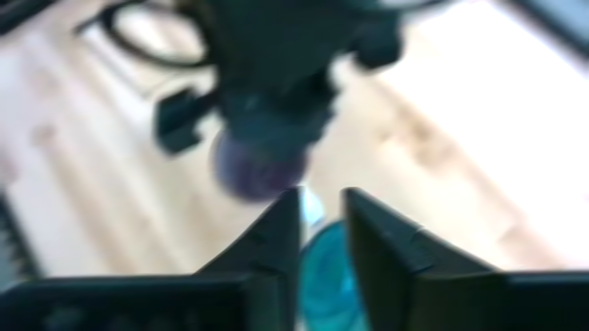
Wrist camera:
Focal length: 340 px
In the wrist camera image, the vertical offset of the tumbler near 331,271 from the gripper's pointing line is 8 inches down.
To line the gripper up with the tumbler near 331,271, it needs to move 1 inch right.
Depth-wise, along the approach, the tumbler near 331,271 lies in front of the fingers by 8 inches.
